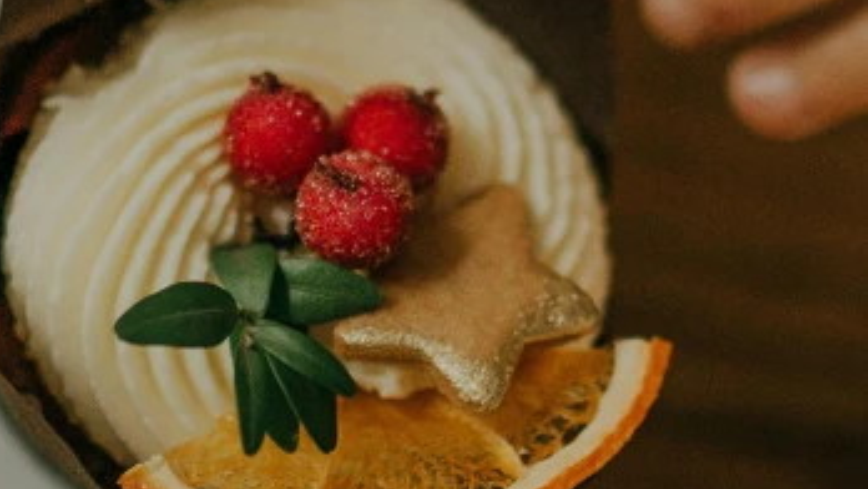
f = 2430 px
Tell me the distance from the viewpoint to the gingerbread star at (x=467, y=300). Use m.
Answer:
0.300m.
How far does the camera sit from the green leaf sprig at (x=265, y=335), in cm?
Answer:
About 29.0cm from the camera.
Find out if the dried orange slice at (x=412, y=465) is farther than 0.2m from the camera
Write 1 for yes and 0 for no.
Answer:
1
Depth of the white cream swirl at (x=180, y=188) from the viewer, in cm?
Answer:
The depth is 31.3cm.
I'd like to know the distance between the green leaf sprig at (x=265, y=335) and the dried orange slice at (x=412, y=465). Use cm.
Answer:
It's about 2.5cm.
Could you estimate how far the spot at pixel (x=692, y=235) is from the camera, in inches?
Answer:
The depth is 15.8in.
